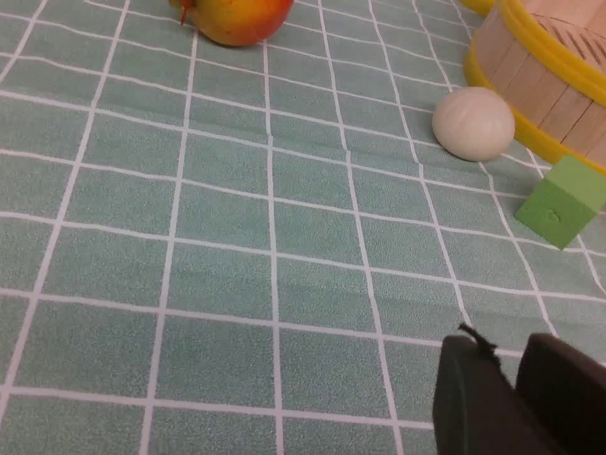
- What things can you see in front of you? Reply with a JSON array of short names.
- ["green tablecloth with white grid lines", "red and yellow fruit", "pale round object", "green block", "basket with yellow rim", "dark gripper fingers"]
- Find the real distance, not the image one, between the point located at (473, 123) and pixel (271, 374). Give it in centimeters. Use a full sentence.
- Going straight from the point located at (473, 123) to pixel (271, 374) covers 21.9 centimeters.
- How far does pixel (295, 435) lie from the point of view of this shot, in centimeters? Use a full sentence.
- The distance from the camera to pixel (295, 435) is 20.9 centimeters.
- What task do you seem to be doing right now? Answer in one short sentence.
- I seem to be working with objects on a table, but my gripper isn't clearly holding anything, so the exact task isn't clear.
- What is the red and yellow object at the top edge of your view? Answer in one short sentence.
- It looks like a round fruit, possibly an apple or a mango.
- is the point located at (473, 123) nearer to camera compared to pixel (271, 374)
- nope
